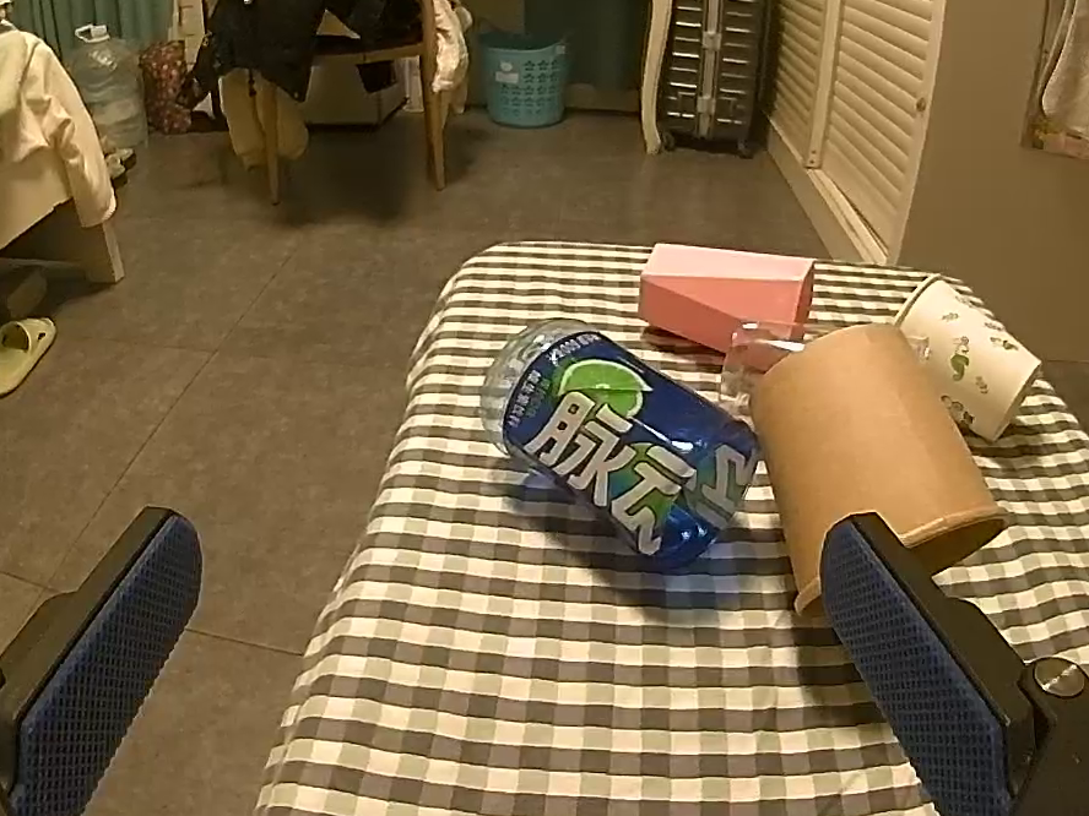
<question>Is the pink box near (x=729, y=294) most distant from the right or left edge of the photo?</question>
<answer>Left.</answer>
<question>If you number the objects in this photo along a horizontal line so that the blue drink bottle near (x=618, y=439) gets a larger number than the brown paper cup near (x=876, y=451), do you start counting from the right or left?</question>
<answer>Right.</answer>
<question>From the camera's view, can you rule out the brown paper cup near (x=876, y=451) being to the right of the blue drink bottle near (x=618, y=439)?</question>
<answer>No.</answer>
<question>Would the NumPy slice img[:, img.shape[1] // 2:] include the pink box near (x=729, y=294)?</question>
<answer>Yes.</answer>
